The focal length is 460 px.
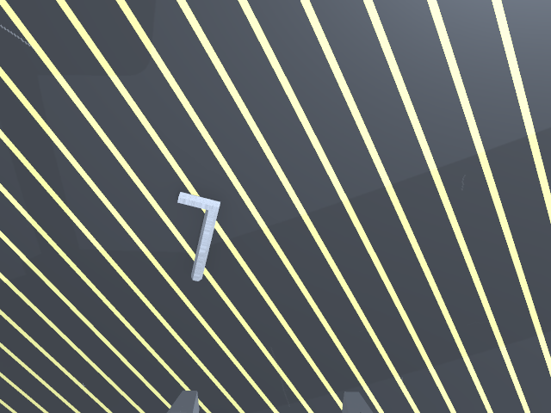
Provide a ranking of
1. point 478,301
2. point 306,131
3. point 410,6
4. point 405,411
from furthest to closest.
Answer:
point 405,411 → point 478,301 → point 306,131 → point 410,6

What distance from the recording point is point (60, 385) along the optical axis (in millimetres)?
289

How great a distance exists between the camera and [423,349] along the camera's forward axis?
0.840ft

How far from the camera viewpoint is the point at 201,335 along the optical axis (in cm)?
25.9

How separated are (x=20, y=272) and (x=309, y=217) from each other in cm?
15.4

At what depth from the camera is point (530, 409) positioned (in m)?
0.278

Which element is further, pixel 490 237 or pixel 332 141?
pixel 490 237

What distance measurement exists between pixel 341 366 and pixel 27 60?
219 millimetres

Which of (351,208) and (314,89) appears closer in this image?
(314,89)

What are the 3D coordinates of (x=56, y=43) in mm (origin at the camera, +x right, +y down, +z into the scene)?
(-84, -63, 179)

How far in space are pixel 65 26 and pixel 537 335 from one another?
267 millimetres

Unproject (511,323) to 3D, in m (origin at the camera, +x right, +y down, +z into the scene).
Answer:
(0.124, 0.061, 0.243)

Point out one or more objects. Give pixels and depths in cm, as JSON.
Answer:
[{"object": "hex key", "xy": [205, 231], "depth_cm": 21.5}]

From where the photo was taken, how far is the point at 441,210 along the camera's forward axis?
209mm

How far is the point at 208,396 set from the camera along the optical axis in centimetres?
28.7

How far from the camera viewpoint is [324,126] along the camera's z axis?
191 mm

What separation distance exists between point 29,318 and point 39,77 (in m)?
0.142

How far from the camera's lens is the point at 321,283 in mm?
235
